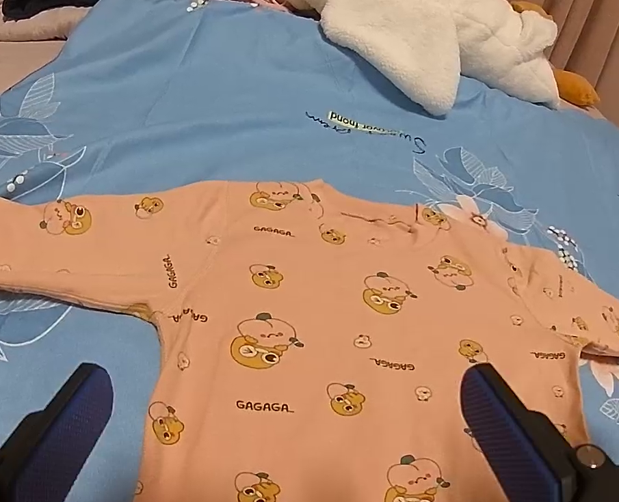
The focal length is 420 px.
[request] I want to know how far point <124, 406> is from point <381, 440>. Answer in cm.
[reply] ~16.0 cm.
[request] Less than 10 cm between the lens and point <381, 440>? Answer yes or no.
[reply] No.
[request] Answer this for the image: point <169, 12> closer to the camera than point <519, 374>? Answer yes or no.
[reply] No.
[request] Need to know the nearer one: point <233, 286> or point <470, 125>.
[reply] Point <233, 286>.
